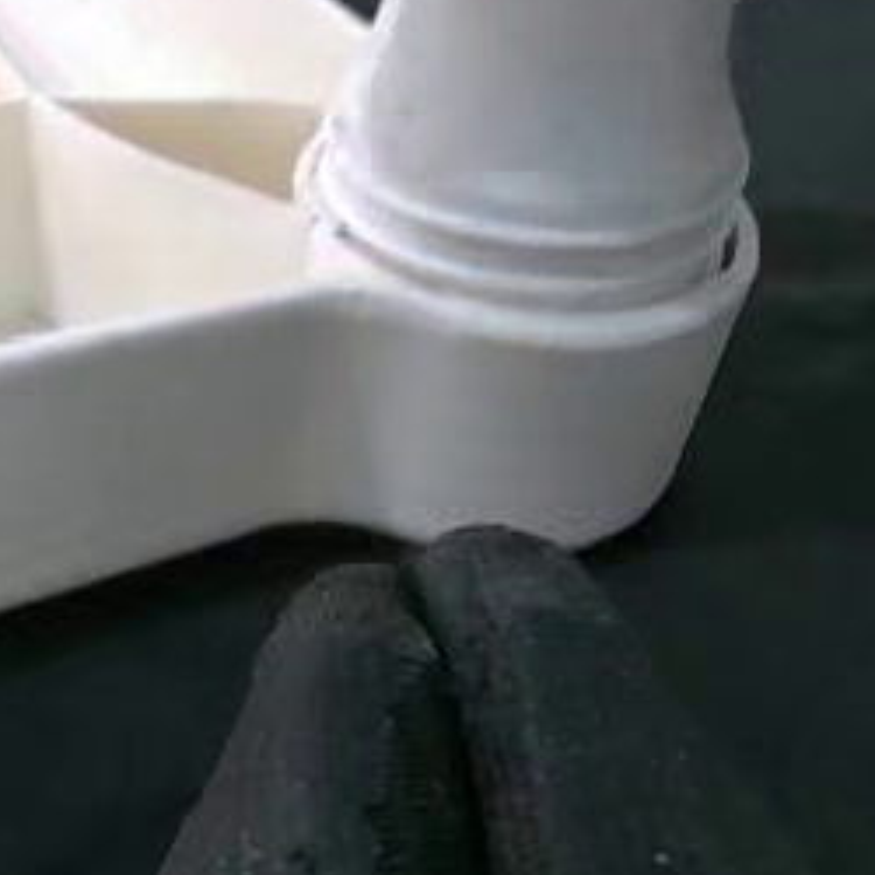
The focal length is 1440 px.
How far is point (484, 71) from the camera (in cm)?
14.9
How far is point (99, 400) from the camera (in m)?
0.15
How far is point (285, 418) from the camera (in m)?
0.17
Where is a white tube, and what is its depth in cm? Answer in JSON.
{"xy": [537, 134], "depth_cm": 14.9}
